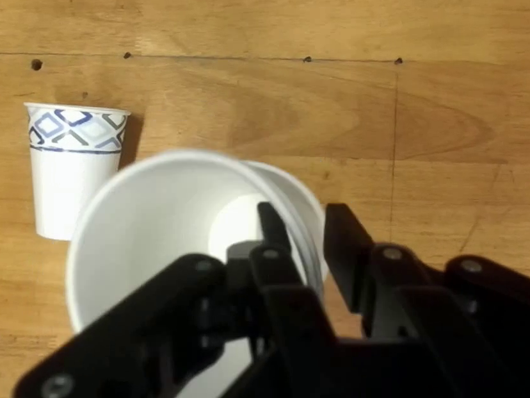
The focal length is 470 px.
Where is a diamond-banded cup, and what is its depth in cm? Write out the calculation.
Position in the image: (72, 186)
Edges: (67, 240), (77, 106)
Size in the image = sqrt((77 - 67)^2 + (240 - 106)^2) = 134 px
True size ≈ 9.6 cm
Depth = focal length * true size / size in the image = 470 * 9.6 / 134 = 33.7 cm
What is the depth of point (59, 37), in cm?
38.9
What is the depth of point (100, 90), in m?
0.39
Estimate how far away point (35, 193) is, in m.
0.34
